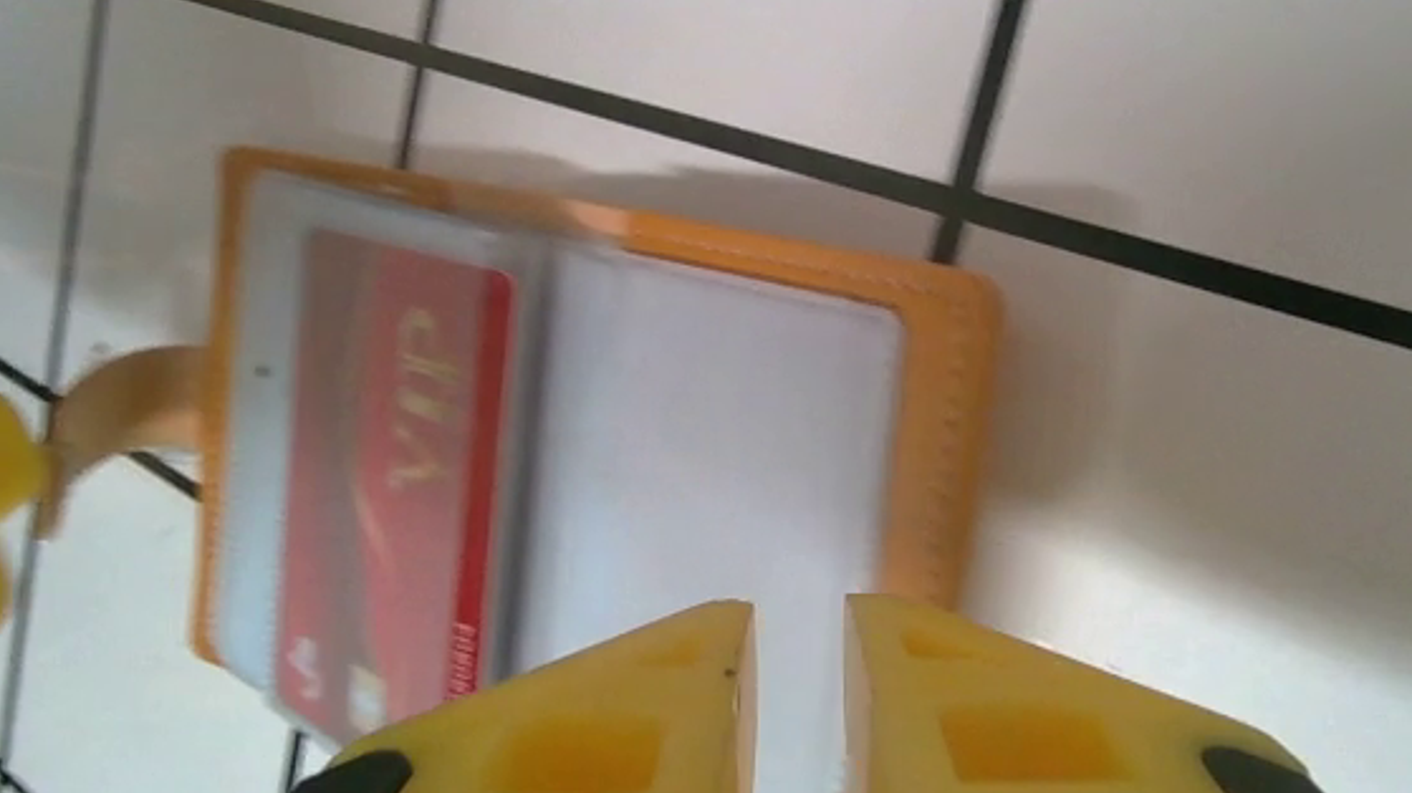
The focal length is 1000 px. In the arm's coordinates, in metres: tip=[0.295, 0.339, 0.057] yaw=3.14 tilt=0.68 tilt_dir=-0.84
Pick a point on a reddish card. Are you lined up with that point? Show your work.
Reddish card: at (407, 334)
Where the gripper would land if it went straight down: (940, 557)
Gap right in the picture ≈ -0.081 m
Gap up in the picture ≈ 0.029 m
Picture right, in the arm's axes = (cos(yaw), sin(yaw)) = (cos(3.14), sin(3.14)) = (-1.000, 0.002)
Picture up, in the arm's axes = (-sin(yaw), cos(yaw)) = (-0.002, -1.000)
Move = gap right × picture right + gap up × picture up = -0.081 × (-1.000, 0.002) + 0.029 × (-0.002, -1.000) = (0.081, -0.029) m
Target = tip + move = (0.295, 0.339) + (0.081, -0.029) = (0.376, 0.310) m
Distance to move = √(0.081² + (-0.029)²) = 0.086 m
Lined up (within 0.02 m)? 0.086 ≥ 0.02, so no
